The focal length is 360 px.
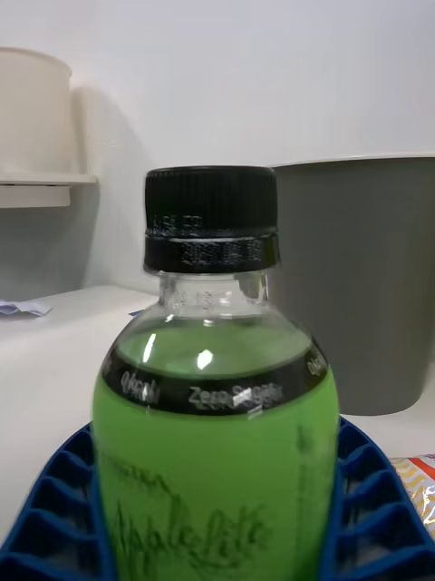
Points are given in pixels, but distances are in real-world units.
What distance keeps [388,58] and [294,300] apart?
11.77 inches

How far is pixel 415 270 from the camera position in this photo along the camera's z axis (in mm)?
289

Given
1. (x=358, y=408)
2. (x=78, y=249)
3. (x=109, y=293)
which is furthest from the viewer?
(x=78, y=249)

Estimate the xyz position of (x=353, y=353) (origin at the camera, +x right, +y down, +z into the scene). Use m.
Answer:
(0.123, 0.056, 0.316)

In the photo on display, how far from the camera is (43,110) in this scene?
728 mm

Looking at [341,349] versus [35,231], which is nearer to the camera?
[341,349]

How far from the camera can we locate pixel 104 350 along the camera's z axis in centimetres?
50.1

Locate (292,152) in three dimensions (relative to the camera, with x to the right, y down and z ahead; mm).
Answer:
(106, -193, 492)

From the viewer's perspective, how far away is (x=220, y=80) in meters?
0.54

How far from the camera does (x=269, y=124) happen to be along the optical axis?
506 millimetres

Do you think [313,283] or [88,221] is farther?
[88,221]

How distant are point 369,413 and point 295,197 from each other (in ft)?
0.70

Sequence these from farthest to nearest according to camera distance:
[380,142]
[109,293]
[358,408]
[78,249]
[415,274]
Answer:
[78,249] → [109,293] → [380,142] → [358,408] → [415,274]

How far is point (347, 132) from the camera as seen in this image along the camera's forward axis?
0.44 meters

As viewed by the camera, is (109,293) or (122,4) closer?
(122,4)

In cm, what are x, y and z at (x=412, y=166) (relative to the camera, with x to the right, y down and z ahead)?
(14.1, -8.9, 25.3)

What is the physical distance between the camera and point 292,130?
0.49 metres

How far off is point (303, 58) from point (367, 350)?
37.9cm

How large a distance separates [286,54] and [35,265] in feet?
2.98

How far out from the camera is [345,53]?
418mm

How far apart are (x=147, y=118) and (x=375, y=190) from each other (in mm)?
545

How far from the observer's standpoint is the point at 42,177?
72.8cm

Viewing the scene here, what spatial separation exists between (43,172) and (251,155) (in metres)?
0.48
